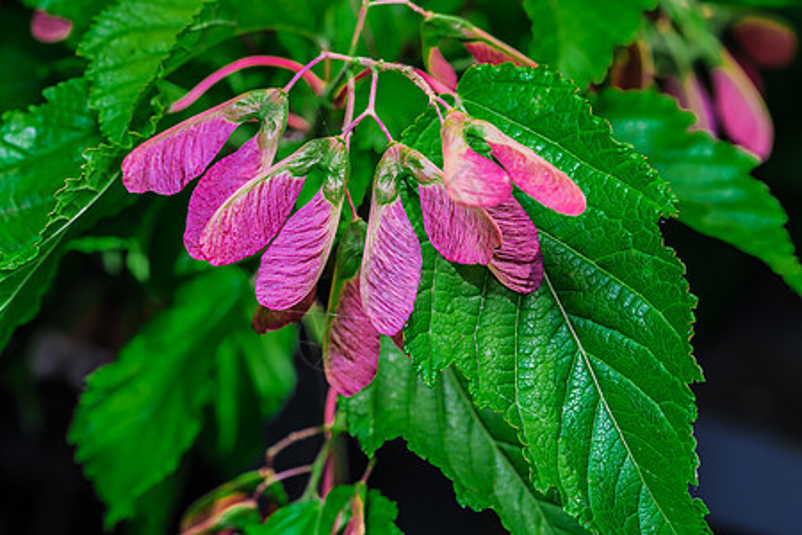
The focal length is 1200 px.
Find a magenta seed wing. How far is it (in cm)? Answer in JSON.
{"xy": [391, 268], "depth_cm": 18.1}
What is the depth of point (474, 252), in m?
0.178
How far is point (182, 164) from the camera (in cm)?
18.7
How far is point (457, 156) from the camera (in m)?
0.174
